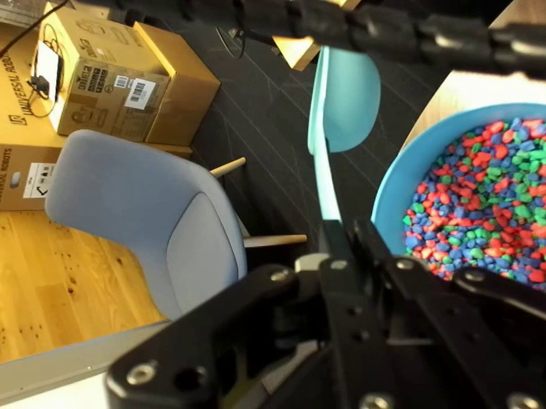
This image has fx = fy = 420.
Query: I'd like the distance from the camera to the spot at pixel column 354, row 215. [feet] Roughly is fine. Digits only.
Result: 5
Query: Is the gap between the camera and the spot at pixel column 178, row 73 smaller than 3 feet?
Result: no
Query: Which object lies further away from the lens, the spot at pixel column 95, row 147 or the spot at pixel column 148, row 112?
Result: spot at pixel column 148, row 112
